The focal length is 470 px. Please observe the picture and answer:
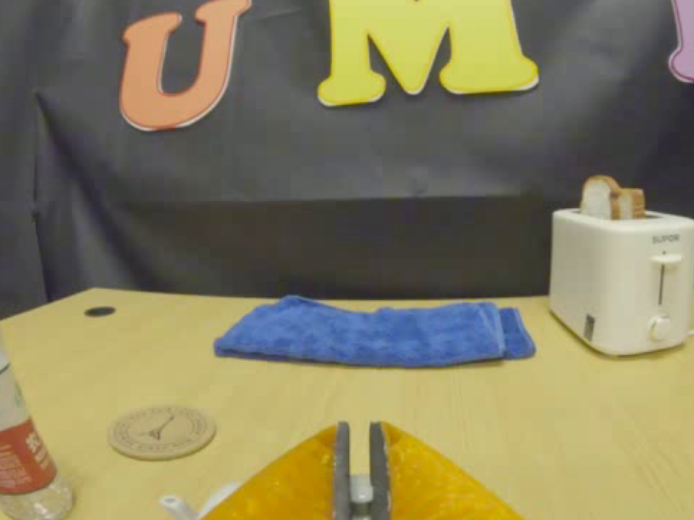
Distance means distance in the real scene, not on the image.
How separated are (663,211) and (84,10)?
1.281 m

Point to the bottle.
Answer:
(12, 457)

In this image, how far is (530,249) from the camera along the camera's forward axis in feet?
2.254

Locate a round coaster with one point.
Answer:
(161, 431)

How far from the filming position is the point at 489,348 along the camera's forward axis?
1.561 feet

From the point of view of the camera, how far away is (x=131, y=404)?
1.315 feet

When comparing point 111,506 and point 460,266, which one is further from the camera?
point 460,266

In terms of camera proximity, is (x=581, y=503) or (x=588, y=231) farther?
(x=588, y=231)

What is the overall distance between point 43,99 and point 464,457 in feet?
3.643

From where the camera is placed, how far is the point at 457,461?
29.5 centimetres

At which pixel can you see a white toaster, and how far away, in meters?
(622, 277), 0.414 meters

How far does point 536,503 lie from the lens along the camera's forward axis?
0.770 feet

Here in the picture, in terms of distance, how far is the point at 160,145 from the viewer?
875 millimetres

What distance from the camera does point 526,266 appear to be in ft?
2.293

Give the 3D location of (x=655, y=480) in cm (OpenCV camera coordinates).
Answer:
(19.7, 16.1, 22.4)

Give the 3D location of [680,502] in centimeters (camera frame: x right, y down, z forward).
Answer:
(19.9, 16.6, 19.4)

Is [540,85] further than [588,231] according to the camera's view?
Yes

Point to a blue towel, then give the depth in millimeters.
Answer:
(374, 332), 551 millimeters

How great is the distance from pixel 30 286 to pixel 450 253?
848mm

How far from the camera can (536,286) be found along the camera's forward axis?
704 millimetres

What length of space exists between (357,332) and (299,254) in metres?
0.309
